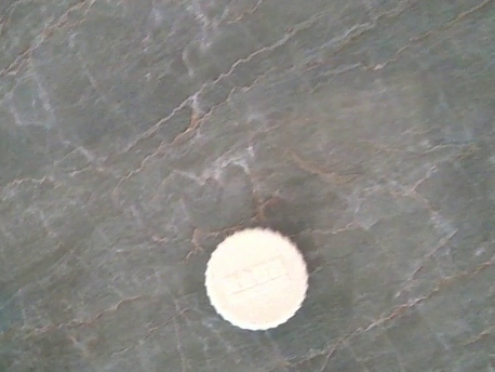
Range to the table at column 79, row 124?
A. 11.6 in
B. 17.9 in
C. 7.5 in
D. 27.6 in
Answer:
C
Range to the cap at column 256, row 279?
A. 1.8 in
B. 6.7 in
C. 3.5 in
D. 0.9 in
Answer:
B
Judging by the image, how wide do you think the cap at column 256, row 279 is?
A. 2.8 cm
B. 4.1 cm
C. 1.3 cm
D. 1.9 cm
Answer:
B
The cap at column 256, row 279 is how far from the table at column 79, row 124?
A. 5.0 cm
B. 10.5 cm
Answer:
B
